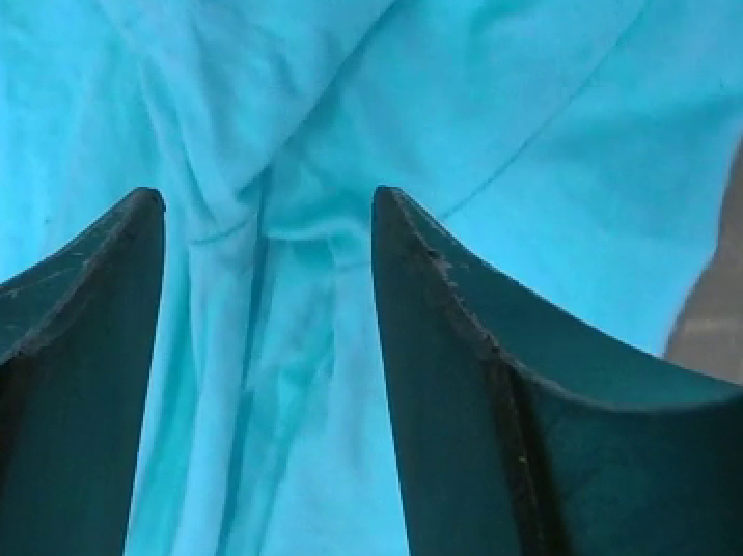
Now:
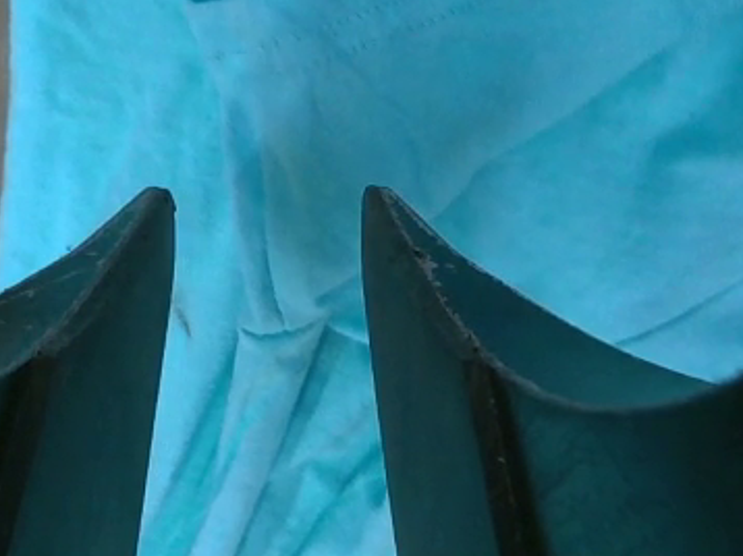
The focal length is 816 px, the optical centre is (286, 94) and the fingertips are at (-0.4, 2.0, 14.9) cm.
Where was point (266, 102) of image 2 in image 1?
[169, 49]
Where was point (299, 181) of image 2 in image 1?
[202, 100]
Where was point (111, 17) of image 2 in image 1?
[47, 23]
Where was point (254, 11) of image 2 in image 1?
out of view
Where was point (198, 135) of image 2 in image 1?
[127, 95]
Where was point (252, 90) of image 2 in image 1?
[157, 42]
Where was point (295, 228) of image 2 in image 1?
[205, 137]
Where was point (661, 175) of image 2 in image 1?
[479, 42]
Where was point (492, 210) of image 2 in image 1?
[360, 100]
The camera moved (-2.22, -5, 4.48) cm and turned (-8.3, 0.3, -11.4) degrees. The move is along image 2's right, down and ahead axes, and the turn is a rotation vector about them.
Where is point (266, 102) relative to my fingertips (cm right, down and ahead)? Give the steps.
In image 1: (169, 49)
Lens distortion: small
With the camera's turn undone = (169, 49) rotated by (8.3, -0.3, 11.4) degrees = (186, -94)
Parallax in y = -94 - 102 = -196 px
Pixels from centre = -94 - 94 = -188 px
Depth = (focal length × move down - pixels from centre × move ahead) / parallax = (816 × (-5) - (-188) × 4.48) / (-196) = (-4080 - (-842.24)) / (-196) = -3237.76 / (-196) = 16.5 cm
Right of the camera = (x - centre x) × depth / focal length = (266 - 286) × 16.5 / 816 = -0.4 cm
Down from the camera = (y - centre y) × depth / focal length = (102 - 94) × 16.5 / 816 = 0.2 cm
From the fingertips = (right, down, depth) - fingertips = (-0.4, 0.2, 16.5) - (-0.4, 2.0, 14.9) = (0.0, -1.8, 1.6) cm
Between the fingers? no
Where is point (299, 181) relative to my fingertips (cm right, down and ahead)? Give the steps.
In image 1: (202, 100)
Lens distortion: small
With the camera's turn undone = (202, 100) rotated by (8.3, -0.3, 11.4) degrees = (209, -36)
Parallax in y = -36 - 181 = -217 px
Pixels from centre = -36 - 94 = -130 px
Depth = (focal length × move down - pixels from centre × move ahead) / parallax = (816 × (-5) - (-130) × 4.48) / (-217) = (-4080 - (-582.4)) / (-217) = -3497.6 / (-217) = 16.1 cm
Right of the camera = (x - centre x) × depth / focal length = (299 - 286) × 16.1 / 816 = 0.3 cm
Down from the camera = (y - centre y) × depth / focal length = (181 - 94) × 16.1 / 816 = 1.7 cm
From the fingertips = (right, down, depth) - fingertips = (0.3, 1.7, 16.1) - (-0.4, 2.0, 14.9) = (0.7, -0.3, 1.2) cm
Between the fingers? maybe
